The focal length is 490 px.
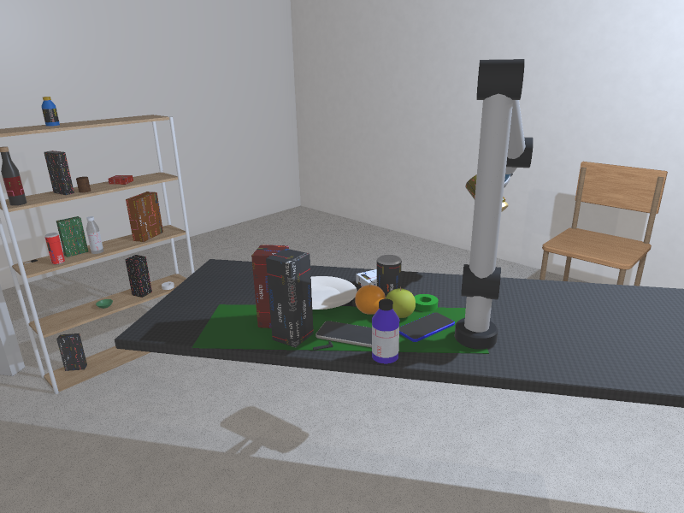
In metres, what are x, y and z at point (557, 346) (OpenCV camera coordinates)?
(0.491, 0.206, 1.129)

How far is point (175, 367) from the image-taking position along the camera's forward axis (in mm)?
2463

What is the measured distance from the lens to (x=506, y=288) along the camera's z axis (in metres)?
1.415

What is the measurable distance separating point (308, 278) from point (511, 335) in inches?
19.79

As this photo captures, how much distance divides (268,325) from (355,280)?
14.18 inches

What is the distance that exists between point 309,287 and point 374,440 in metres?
1.070

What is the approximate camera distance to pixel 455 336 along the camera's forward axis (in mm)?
1158

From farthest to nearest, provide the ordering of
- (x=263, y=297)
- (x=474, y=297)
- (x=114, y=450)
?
(x=114, y=450), (x=263, y=297), (x=474, y=297)

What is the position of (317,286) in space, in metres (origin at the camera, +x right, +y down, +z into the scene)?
(-0.071, 0.088, 1.435)

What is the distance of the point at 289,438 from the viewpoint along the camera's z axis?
1987 millimetres

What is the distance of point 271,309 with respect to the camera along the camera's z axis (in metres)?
1.141

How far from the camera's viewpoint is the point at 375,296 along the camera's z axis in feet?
4.089

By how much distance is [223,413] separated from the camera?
213.4 centimetres

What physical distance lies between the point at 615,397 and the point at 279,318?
0.720 metres

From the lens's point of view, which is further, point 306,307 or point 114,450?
point 114,450

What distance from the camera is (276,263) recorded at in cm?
108.5

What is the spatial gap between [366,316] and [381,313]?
228 millimetres

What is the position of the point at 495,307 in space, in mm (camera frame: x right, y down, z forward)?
(407, 135, 1311)

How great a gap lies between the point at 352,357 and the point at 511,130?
1.983 feet

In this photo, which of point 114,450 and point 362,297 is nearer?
point 362,297

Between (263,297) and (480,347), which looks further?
(263,297)

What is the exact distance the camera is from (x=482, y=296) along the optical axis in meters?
1.088

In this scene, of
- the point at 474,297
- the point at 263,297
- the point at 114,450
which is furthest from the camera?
the point at 114,450
